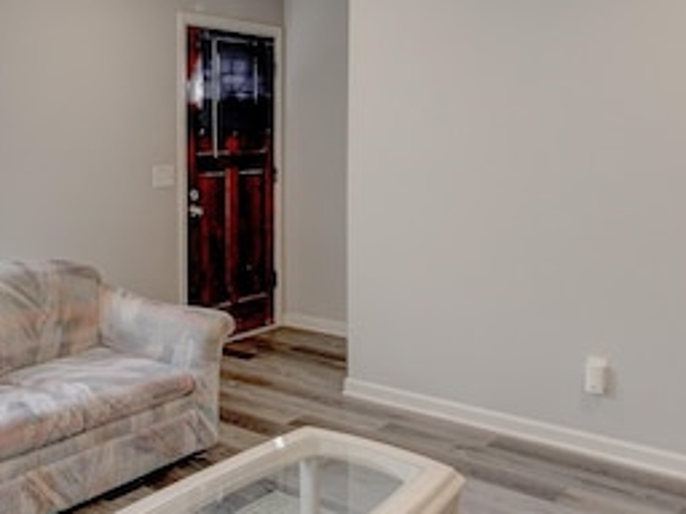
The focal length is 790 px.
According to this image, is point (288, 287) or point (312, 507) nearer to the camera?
point (312, 507)

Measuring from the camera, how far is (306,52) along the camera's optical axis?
18.6 feet

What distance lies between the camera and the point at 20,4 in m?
3.80

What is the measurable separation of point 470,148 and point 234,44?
212 cm

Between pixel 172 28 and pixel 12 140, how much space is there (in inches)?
55.8

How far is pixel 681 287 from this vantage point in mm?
3533

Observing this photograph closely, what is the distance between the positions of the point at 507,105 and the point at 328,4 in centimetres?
218

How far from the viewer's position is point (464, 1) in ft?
12.7

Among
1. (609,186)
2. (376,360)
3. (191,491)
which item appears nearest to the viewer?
(191,491)

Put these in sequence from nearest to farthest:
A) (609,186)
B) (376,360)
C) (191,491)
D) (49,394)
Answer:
(191,491) < (49,394) < (609,186) < (376,360)

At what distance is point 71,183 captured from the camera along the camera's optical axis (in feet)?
13.7

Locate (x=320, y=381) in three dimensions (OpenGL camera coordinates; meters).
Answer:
(-0.16, -0.71, -4.67)

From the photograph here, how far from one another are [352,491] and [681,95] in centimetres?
217

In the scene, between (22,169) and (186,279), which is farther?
(186,279)

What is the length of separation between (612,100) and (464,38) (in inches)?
29.1

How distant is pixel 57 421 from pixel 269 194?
10.4 ft

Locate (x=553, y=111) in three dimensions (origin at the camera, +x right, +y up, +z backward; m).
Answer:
(0.91, 0.66, -3.74)

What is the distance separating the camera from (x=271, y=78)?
5.68m

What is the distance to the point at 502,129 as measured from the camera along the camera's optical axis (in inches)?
152

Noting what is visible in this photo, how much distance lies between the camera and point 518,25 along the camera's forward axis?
377cm

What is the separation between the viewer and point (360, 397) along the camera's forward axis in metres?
4.38

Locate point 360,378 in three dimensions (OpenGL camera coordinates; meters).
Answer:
(0.07, -0.65, -4.41)

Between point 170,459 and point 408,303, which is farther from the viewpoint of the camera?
point 408,303
